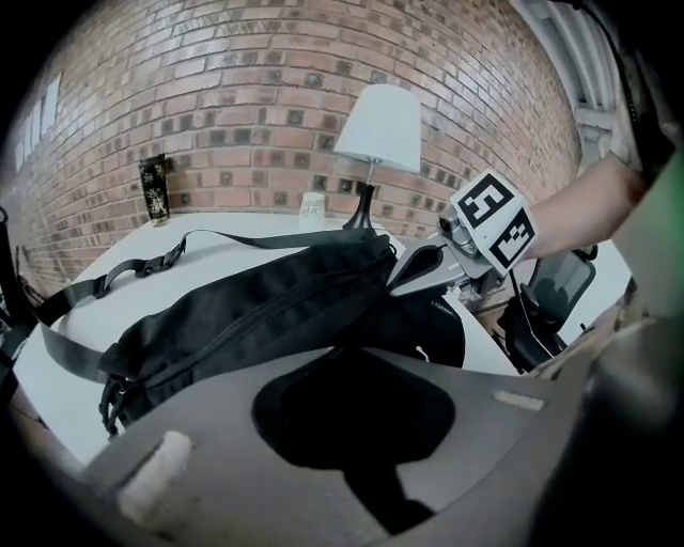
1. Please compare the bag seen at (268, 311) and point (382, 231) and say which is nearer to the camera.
Closer: the bag seen at (268, 311)
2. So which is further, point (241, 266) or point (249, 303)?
It's point (241, 266).
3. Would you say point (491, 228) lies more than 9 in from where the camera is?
No.
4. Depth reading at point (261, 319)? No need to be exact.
4 in or so.
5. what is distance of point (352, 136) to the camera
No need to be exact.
Around 11 in.
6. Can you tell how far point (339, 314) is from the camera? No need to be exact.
About 5 in.
